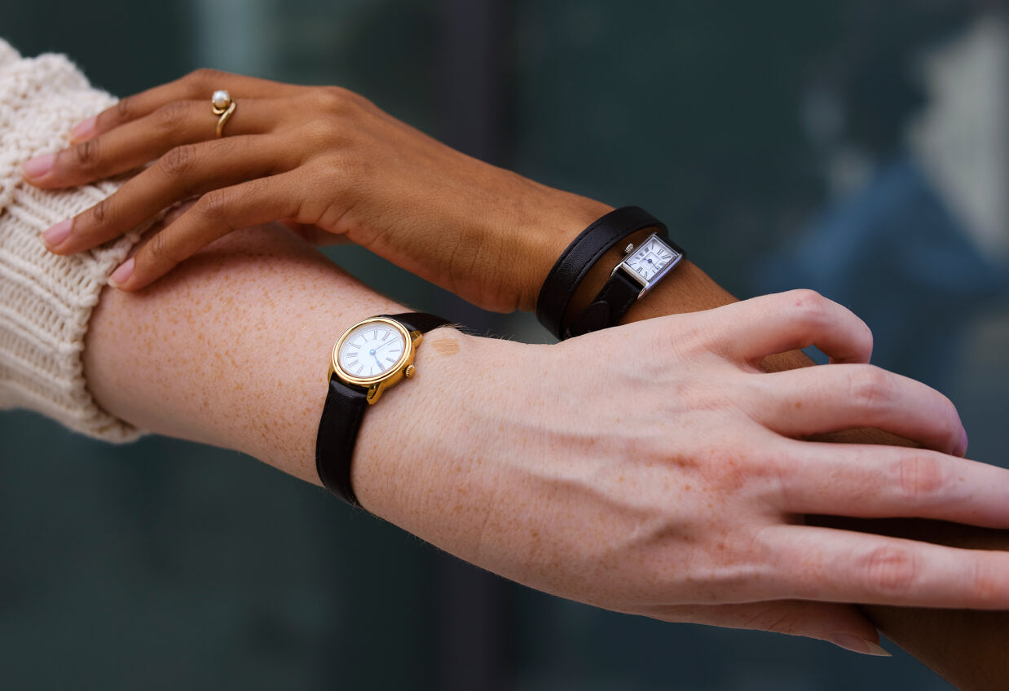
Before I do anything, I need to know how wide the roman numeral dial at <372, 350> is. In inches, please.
about 0.7 inches

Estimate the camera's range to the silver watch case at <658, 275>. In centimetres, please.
about 27.7 centimetres

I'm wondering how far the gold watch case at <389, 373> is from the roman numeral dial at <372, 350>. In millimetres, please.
about 10 millimetres

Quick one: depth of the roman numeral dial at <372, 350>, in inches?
about 9.3 inches

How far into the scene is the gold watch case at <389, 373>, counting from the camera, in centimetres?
about 23.0 centimetres

